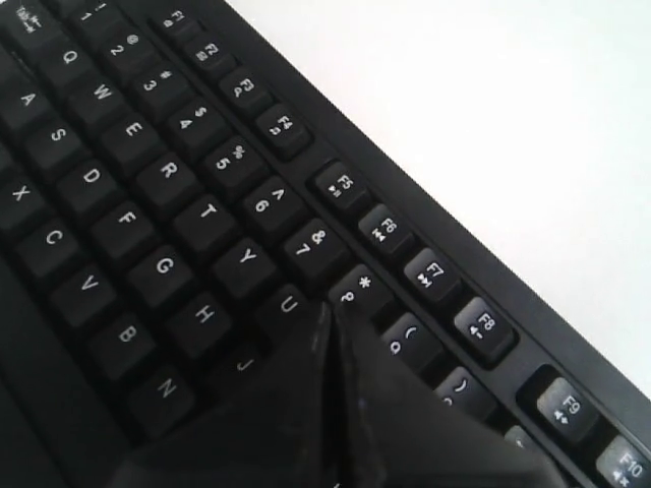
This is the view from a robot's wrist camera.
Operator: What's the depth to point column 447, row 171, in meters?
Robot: 0.179 m
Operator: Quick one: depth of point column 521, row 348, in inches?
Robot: 5.3 in
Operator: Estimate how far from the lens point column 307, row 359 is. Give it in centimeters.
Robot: 8.8 cm
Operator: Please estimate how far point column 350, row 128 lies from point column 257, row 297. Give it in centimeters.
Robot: 6.1 cm
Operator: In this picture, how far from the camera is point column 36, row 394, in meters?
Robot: 0.133 m
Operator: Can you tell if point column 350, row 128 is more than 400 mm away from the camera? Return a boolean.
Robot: false
